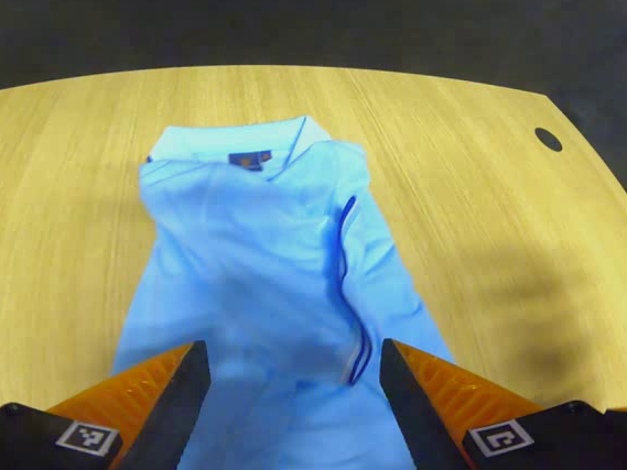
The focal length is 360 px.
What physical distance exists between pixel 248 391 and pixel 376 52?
46.8cm

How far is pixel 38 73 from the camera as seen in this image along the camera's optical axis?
0.292 m

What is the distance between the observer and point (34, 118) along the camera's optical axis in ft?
0.999

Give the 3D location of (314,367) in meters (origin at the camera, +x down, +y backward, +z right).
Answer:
(0.104, -0.229, 0.002)

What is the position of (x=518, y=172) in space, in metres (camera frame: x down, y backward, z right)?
(-0.087, -0.399, 0.270)

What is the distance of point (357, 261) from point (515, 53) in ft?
1.596

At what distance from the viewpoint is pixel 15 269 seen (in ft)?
0.710

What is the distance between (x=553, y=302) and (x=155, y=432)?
34.9 cm

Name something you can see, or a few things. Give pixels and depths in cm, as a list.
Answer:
- sleeve [361,261]: 27.8 cm
- wooden table [10,240]: 22.8 cm
- light blue shirt [263,261]: 26.0 cm

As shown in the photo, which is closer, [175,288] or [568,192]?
[175,288]

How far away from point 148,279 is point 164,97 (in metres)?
0.255

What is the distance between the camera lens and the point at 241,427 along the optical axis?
202 mm

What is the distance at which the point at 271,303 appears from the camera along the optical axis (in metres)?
0.247

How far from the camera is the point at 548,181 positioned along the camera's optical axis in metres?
0.402

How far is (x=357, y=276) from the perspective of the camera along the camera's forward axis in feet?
0.886

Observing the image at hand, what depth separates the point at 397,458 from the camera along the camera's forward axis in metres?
0.198

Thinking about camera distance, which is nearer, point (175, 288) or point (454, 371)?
point (454, 371)

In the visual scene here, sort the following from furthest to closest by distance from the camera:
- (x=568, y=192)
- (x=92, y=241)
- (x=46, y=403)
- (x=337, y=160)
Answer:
(x=568, y=192)
(x=337, y=160)
(x=92, y=241)
(x=46, y=403)
